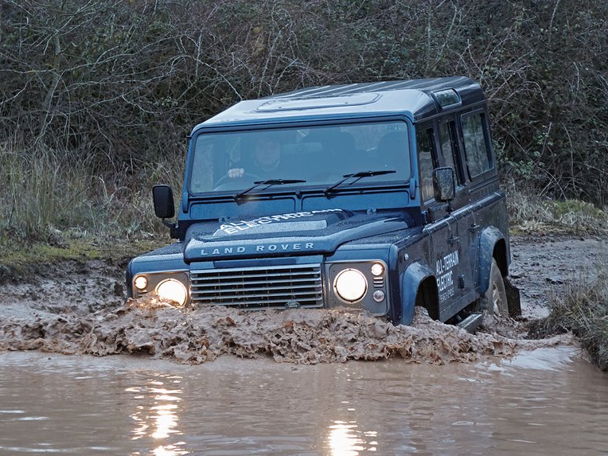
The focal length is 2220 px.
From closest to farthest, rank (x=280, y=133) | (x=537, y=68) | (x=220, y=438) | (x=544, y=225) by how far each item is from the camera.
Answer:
(x=220, y=438), (x=280, y=133), (x=544, y=225), (x=537, y=68)

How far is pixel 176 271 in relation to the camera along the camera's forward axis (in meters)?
13.5

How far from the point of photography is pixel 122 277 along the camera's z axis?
21659 millimetres

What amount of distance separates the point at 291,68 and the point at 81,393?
21.4m

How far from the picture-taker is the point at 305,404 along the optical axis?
1111 cm

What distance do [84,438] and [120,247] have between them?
525 inches

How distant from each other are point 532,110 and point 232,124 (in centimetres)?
1971

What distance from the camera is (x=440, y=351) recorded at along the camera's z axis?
515 inches

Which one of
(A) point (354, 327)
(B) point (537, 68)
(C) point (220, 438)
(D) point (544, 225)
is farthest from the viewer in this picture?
(B) point (537, 68)

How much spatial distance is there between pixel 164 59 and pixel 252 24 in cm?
151

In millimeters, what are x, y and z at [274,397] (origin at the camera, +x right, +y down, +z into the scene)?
(-153, 869, 11398)

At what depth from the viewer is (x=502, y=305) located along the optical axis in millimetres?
18232

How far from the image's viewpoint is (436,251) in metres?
14.6

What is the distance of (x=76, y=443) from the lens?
9.77 metres

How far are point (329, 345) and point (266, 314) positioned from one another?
0.56 meters

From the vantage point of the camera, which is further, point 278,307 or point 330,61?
point 330,61

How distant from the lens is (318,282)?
509 inches

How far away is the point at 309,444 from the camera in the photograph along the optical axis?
31.9 feet

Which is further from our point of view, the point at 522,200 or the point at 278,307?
the point at 522,200

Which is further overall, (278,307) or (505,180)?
(505,180)

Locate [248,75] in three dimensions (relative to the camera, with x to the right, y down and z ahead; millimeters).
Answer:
(-809, -2234, 32495)

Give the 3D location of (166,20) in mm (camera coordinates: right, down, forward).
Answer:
(-2034, -3078, 32923)

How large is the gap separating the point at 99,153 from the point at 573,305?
16.5 m
